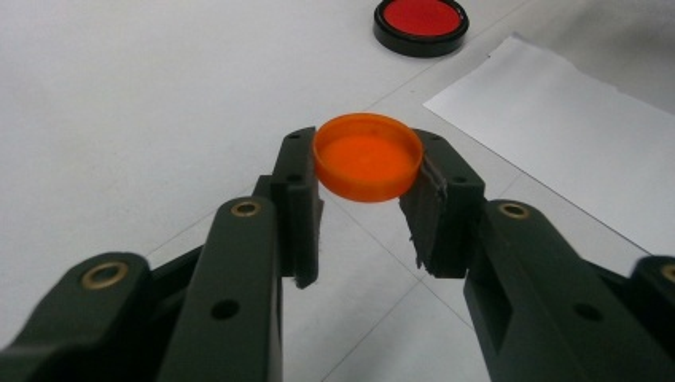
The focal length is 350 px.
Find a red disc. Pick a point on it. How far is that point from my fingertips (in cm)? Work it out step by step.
Where the fingertips would meet: at (352, 176), depth ~ 10.8 cm
Red disc: at (422, 18), depth ~ 25.0 cm
Ahead = object depth - fingertip depth = 25.0 - 10.8 = 14.2 cm
Right of the fingertips ~ 5.7 cm
Down from the fingertips ~ -12.1 cm
Distance = sqrt(ahead**2 + right**2 + down**2) = sqrt(14.2**2 + 5.7**2 + (-12.1)**2) = 19.5 cm
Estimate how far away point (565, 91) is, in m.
0.225
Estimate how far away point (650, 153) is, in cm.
19.6
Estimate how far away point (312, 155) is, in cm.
9.6
